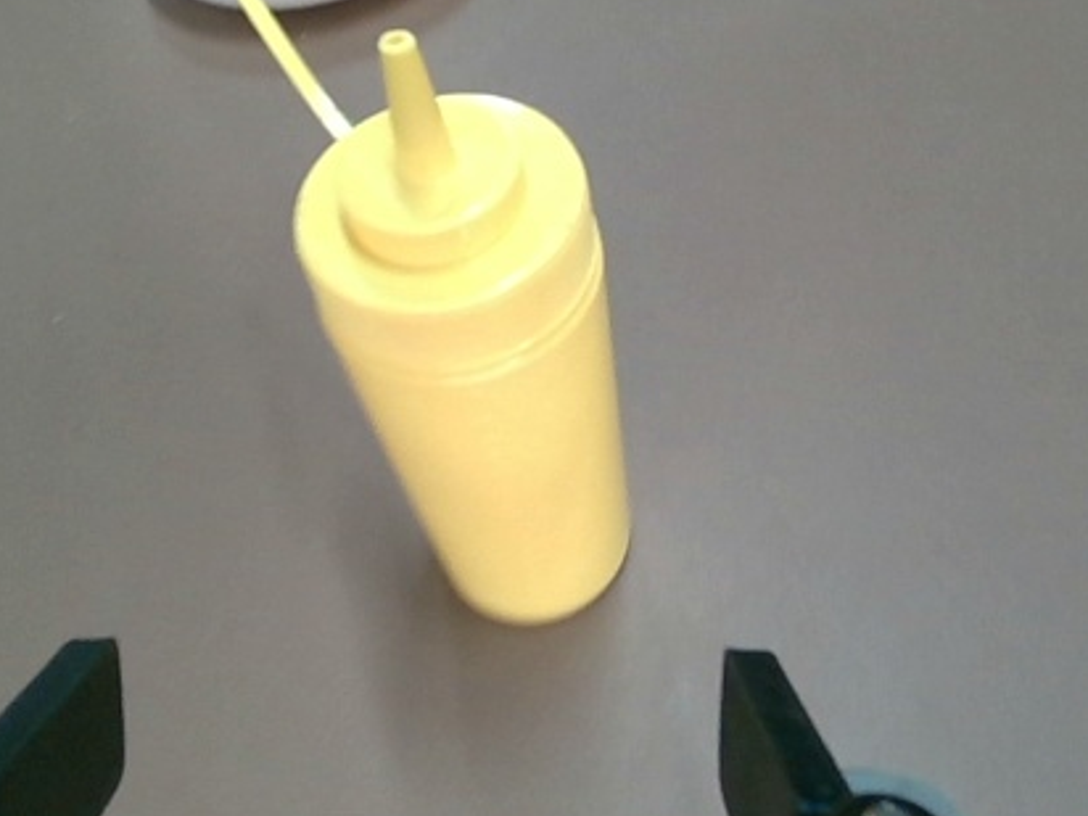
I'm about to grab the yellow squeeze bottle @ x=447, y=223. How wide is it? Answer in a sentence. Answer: I'd put it at 0.056 m.
